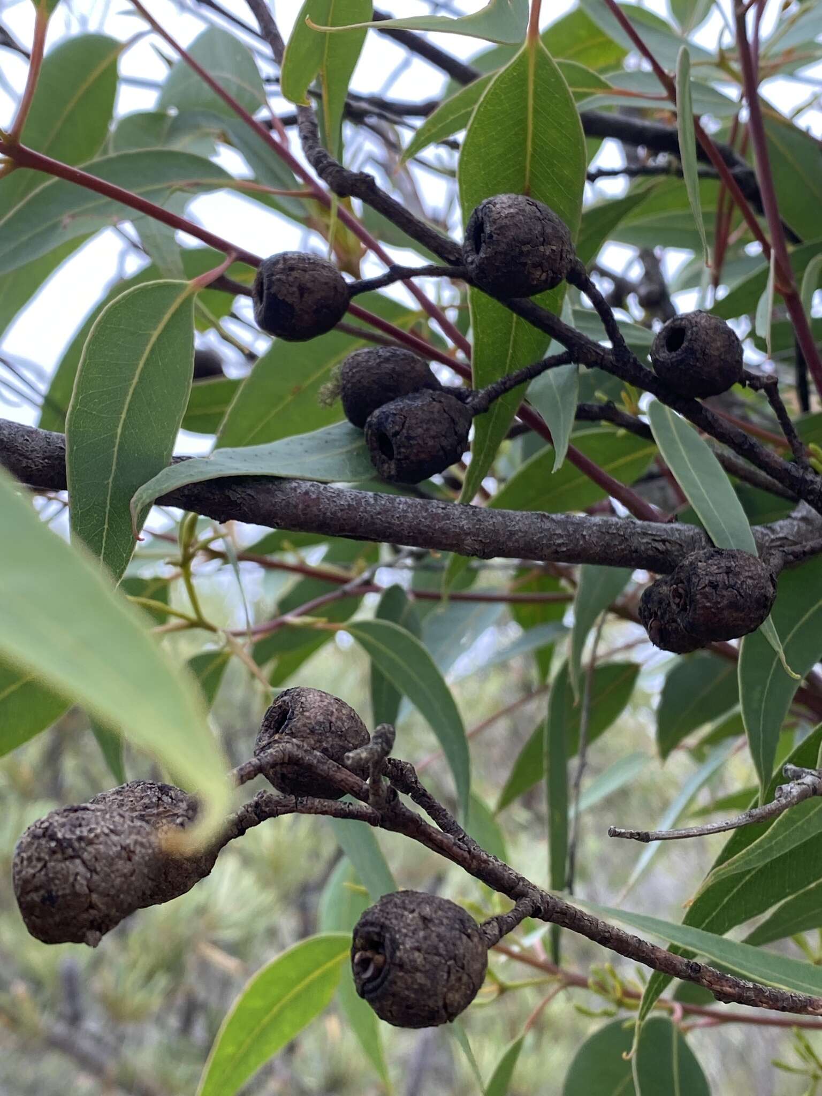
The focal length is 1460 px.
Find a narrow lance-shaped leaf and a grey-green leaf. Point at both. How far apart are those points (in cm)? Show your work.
Narrow lance-shaped leaf: pixel (518, 165), depth ≈ 28.9 cm
Grey-green leaf: pixel (127, 411), depth ≈ 28.7 cm
Difference in the image plane ≈ 9.2 cm
Depth difference = 28.9 − 28.7 = 0.2 cm
Distance = √(difference in the image plane² + depth difference²) = √(9.2² + 0.2²) = 9.2 cm
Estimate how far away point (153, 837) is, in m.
0.20
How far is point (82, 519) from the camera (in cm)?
27.2
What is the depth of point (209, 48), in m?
0.42
